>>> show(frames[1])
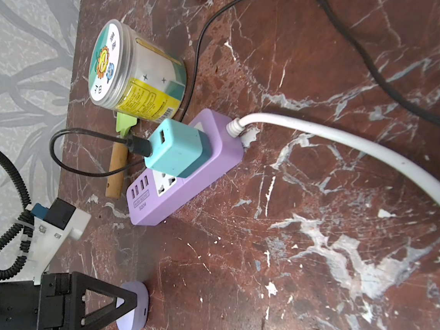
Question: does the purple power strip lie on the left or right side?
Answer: left

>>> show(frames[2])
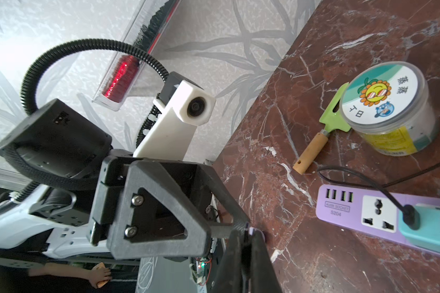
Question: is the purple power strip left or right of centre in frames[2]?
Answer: right

